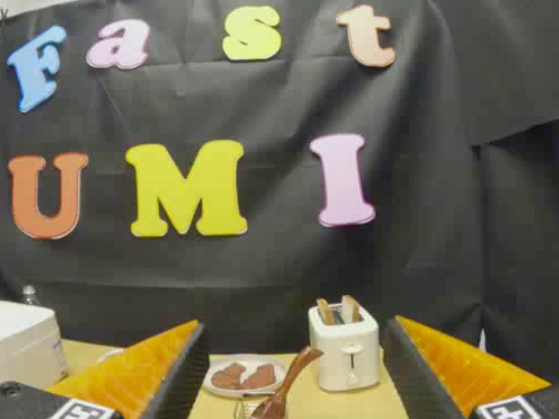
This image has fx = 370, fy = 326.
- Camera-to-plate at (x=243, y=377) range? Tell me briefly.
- Roughly 29.0 in.
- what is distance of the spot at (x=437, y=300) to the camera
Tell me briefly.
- 41.1 in.
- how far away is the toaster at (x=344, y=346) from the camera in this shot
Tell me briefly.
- Looks like 25.5 in.
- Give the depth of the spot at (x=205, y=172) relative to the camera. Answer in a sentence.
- The depth is 41.8 in.
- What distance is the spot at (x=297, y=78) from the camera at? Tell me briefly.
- Maybe 43.5 in.
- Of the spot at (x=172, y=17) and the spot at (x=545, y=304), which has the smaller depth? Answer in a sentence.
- Pretty sure it's the spot at (x=545, y=304).
